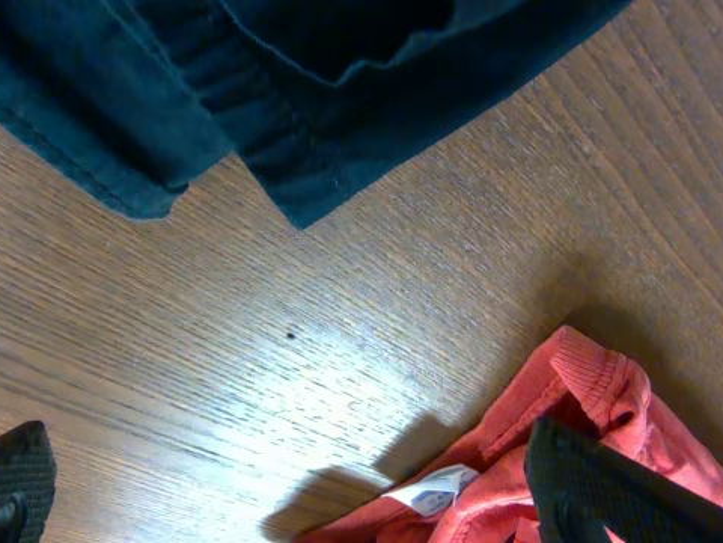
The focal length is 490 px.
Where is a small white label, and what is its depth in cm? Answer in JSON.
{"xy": [428, 496], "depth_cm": 20.4}
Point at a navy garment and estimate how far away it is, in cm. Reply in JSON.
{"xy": [139, 88], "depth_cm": 9.0}
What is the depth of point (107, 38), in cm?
8.5
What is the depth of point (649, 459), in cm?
15.9
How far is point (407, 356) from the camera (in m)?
0.175
